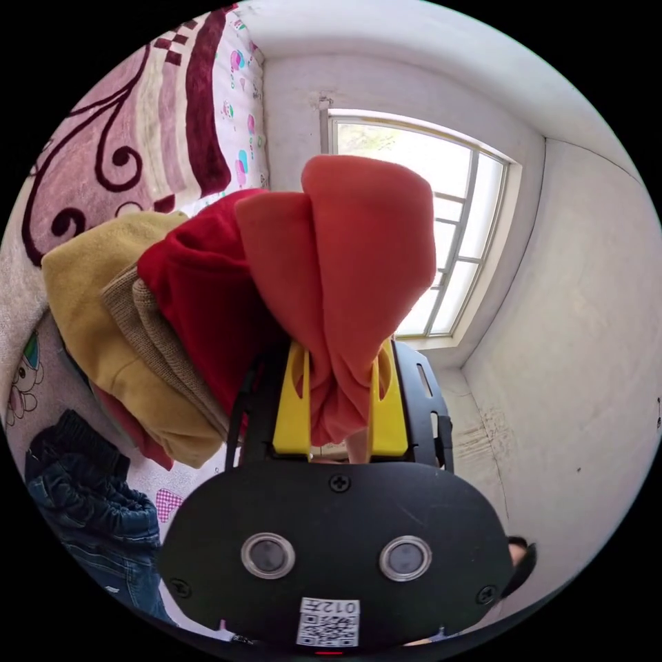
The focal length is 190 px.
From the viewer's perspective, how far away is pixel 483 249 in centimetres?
199.9

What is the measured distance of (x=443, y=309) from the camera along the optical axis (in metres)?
2.829

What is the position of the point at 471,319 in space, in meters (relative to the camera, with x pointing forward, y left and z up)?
(2.540, -2.147, 0.262)

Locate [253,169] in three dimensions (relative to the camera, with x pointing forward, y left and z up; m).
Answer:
(0.783, 0.438, 0.921)

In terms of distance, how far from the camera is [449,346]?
2985 mm

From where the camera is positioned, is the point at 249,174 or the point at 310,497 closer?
the point at 310,497

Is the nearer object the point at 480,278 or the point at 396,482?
the point at 396,482

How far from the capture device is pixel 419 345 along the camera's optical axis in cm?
304.0

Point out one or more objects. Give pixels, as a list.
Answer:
- patterned blanket (123, 151)

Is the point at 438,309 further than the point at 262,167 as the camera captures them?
Yes

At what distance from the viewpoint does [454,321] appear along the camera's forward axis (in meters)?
2.970

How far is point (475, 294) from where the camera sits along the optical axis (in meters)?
2.388

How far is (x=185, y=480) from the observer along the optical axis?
37.0 cm

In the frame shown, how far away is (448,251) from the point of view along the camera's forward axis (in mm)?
2131

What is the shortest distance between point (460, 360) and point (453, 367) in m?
0.245

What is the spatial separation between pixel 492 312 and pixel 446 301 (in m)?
0.800

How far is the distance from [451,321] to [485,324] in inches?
23.93

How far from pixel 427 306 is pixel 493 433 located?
2.490 m
